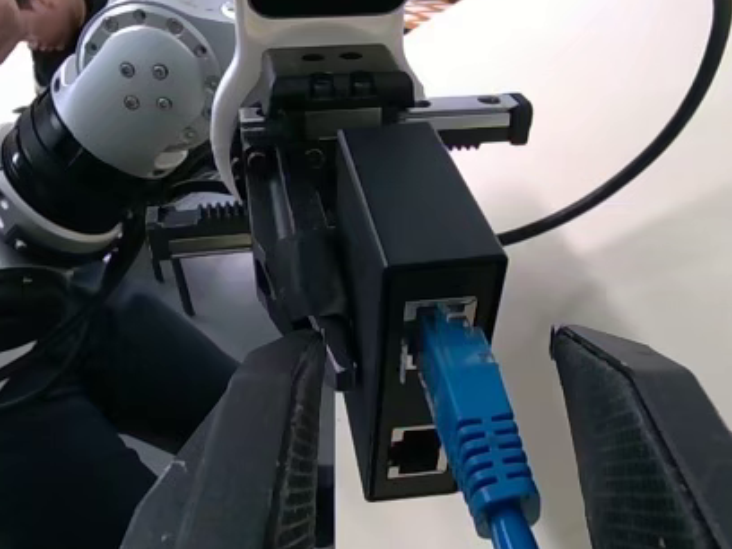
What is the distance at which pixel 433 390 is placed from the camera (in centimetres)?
11.4

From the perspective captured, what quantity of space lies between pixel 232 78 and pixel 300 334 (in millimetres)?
121

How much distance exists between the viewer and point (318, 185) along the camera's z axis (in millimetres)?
164

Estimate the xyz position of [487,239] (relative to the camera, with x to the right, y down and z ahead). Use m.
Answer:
(0.021, -0.006, 0.122)

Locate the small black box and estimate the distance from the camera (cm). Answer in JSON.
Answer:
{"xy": [415, 277], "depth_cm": 11.7}

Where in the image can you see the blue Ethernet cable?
(476, 422)

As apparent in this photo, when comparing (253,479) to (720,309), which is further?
(720,309)

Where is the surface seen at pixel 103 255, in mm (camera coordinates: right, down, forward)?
(-120, -9, 324)

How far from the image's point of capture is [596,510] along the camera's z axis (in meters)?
0.08

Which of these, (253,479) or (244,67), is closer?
(253,479)

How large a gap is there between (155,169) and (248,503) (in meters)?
0.24

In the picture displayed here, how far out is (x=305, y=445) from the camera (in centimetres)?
7.6

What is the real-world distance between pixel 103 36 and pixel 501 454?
0.21 m

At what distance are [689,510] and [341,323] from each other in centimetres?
8.4

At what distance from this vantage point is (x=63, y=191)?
284 millimetres

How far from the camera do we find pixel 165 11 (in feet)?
0.80

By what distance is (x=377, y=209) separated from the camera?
0.13 metres

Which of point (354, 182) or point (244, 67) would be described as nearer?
point (354, 182)

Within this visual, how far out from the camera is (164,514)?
0.206ft
